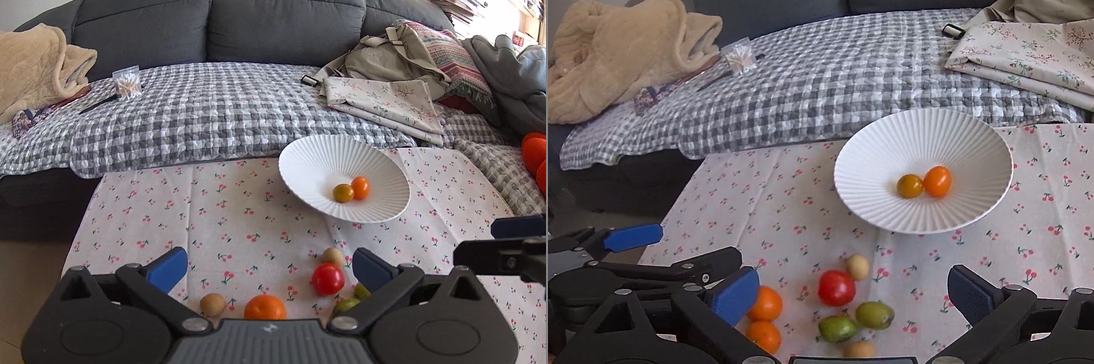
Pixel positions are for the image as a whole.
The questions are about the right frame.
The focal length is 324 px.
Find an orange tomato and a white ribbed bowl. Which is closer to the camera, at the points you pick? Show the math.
Orange tomato: at (937, 181), depth: about 37.6 cm
White ribbed bowl: at (875, 161), depth: about 42.5 cm
Depths: 37.6 < 42.5
Closer to the camera: orange tomato
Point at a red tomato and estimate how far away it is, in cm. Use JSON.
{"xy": [837, 287], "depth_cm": 30.7}
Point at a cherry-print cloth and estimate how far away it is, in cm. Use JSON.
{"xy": [1070, 239], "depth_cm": 29.1}
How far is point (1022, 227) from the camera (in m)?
0.324
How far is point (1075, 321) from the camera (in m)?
0.063
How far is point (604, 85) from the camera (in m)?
0.903
